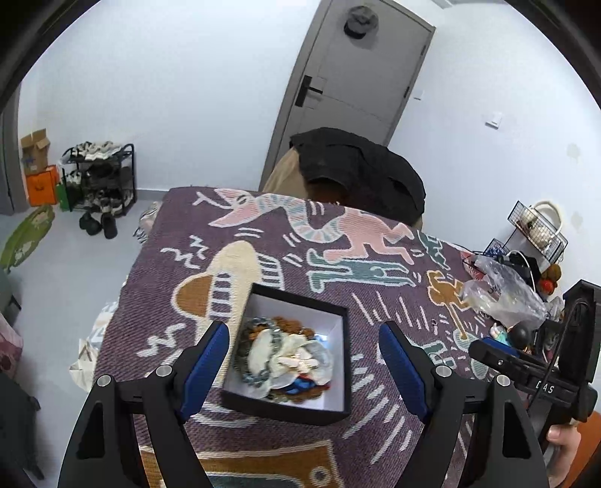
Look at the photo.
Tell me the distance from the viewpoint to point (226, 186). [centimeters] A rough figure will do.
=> 163
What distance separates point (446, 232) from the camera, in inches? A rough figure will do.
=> 43
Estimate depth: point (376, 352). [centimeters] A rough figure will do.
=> 27
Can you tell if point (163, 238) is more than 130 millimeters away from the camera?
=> Yes.
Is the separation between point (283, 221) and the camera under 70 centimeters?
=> Yes.
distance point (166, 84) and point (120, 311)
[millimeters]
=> 1600
